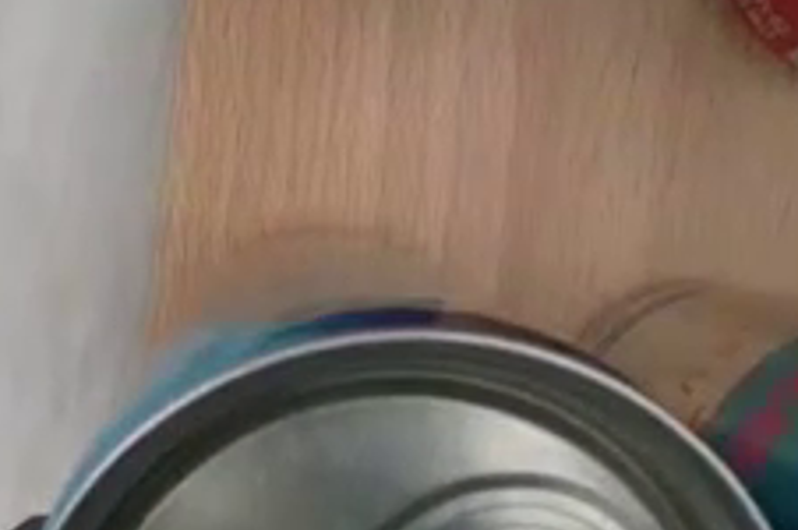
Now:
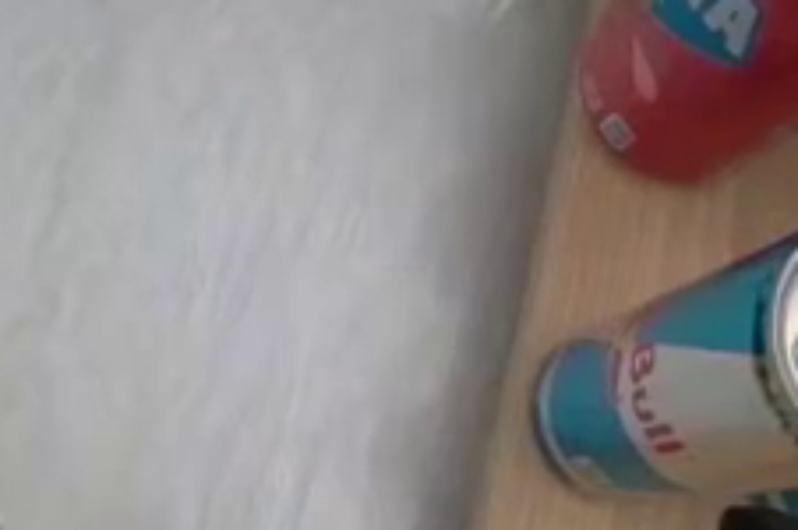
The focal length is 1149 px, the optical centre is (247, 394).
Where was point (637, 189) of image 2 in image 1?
out of view
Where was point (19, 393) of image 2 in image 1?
out of view
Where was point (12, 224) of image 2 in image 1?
out of view
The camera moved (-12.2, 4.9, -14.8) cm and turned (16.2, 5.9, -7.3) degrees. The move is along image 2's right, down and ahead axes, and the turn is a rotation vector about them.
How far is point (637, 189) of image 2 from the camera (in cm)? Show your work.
Same point in image 1: out of view, so can't triangulate
Depth ≈ 35.1 cm
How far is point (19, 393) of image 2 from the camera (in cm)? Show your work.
Same point in image 1: out of view, so can't triangulate
Depth ≈ 36.8 cm
